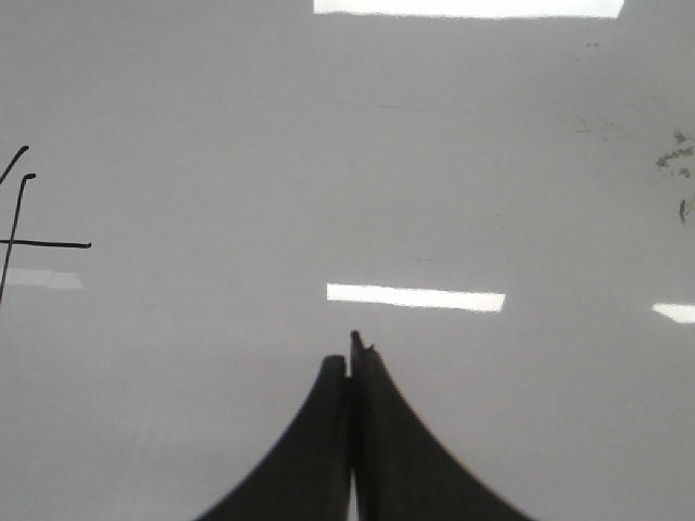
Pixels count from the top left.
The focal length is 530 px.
1. How far away from the viewer does the point at <528, 64> sit, in inches?
~13.6 inches
2. what is the distance from camera to the point at <597, 434> minus the distance to the point at <339, 479>
I need it in inches.
~9.2 inches
3. How far off is the point at <131, 443> from whoever took this picture, in inches?
~12.6 inches
4. What's the distance to the point at <407, 390> from the camera position, in inches?
~12.5 inches
5. Need to know the nearer one: the point at <326, 384> or the point at <462, 239>.
The point at <326, 384>
